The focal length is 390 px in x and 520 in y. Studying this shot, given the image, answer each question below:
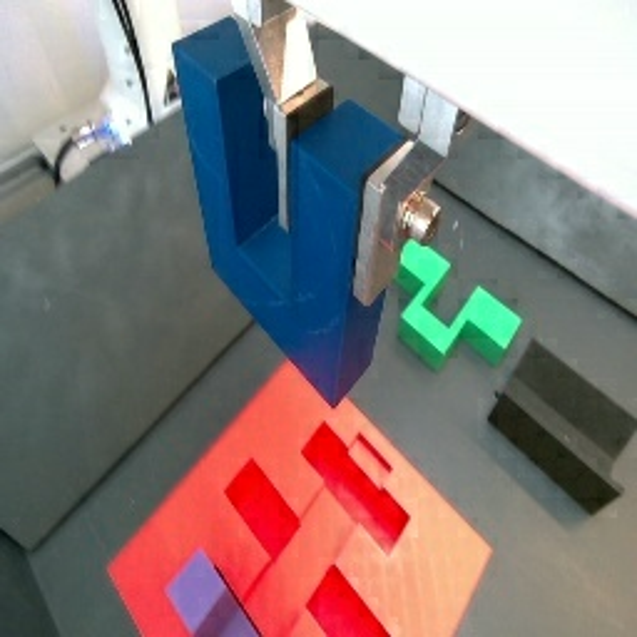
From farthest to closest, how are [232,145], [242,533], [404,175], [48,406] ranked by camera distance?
[48,406], [242,533], [232,145], [404,175]

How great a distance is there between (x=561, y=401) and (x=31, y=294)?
0.56 m

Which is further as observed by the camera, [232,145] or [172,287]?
[172,287]

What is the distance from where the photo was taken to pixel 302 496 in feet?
1.15

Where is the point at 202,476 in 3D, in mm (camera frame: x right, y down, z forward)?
(-99, 107, 357)

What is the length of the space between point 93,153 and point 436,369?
0.60 metres

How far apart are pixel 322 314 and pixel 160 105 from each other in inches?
19.23

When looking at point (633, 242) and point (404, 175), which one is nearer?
point (404, 175)

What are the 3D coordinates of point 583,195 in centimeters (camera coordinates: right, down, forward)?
(37.5, -13.0, 53.0)

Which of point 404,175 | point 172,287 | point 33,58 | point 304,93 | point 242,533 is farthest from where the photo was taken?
point 33,58

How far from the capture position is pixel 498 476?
1.351ft

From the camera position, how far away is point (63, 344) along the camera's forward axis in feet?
1.25

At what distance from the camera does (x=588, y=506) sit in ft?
1.28

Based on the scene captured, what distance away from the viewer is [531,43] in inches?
2.41

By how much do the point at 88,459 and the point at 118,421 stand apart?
1.50 inches

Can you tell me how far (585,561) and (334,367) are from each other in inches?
14.04

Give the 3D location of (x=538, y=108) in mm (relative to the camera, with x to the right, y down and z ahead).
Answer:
(39, -27, 65)

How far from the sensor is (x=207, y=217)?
214mm

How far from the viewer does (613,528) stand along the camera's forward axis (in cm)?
38.7

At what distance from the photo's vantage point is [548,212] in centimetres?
55.1

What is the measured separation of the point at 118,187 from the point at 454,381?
412mm

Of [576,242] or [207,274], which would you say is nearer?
[207,274]

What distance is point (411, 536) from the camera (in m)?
0.33
